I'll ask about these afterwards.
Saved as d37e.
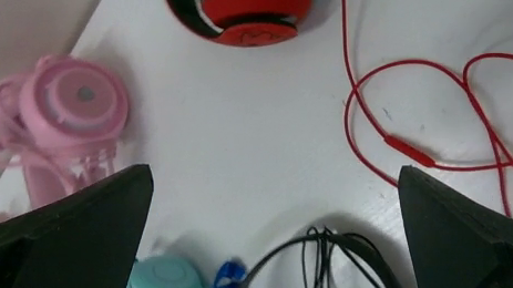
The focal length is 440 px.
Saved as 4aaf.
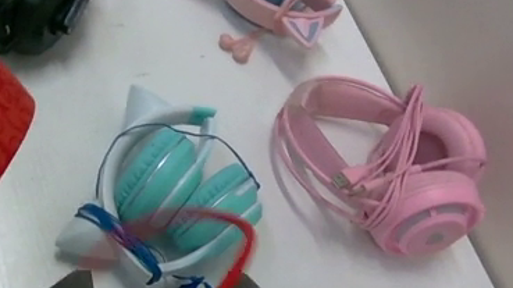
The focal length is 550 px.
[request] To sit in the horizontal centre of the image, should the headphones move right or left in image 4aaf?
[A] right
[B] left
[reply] [B]
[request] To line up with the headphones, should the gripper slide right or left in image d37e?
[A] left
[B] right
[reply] [A]
